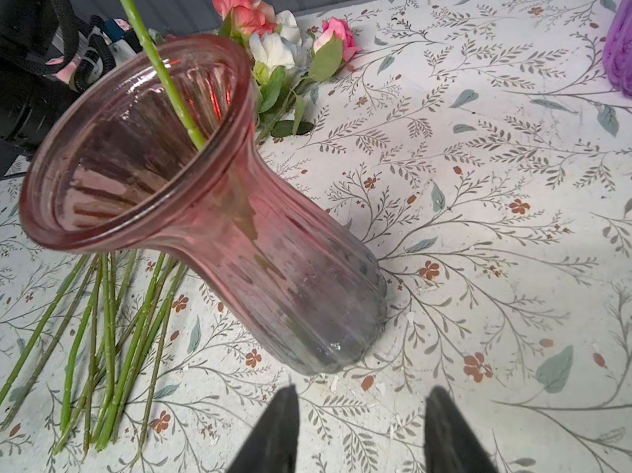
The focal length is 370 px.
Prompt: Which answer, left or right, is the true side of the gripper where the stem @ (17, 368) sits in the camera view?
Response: Left.

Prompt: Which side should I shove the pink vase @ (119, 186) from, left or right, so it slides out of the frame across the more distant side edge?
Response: Left.

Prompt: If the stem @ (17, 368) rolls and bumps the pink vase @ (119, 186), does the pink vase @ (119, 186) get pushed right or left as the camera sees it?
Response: Right.

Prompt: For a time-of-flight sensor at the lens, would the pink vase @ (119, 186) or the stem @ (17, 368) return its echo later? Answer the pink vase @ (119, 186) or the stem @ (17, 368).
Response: The stem.

